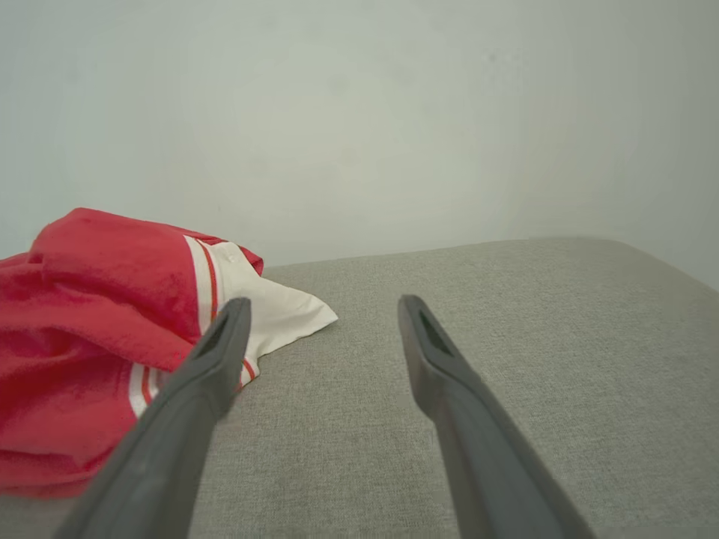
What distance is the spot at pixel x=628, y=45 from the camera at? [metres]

Roughly 0.537 metres

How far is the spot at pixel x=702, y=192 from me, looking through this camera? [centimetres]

Roughly 61.9 centimetres

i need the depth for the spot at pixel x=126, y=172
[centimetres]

Roughly 54.9 centimetres

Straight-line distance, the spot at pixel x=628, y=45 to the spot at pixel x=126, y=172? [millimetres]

Roughly 743 millimetres

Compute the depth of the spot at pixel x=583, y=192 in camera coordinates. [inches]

Roughly 24.2 inches

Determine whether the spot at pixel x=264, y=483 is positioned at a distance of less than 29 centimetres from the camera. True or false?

True

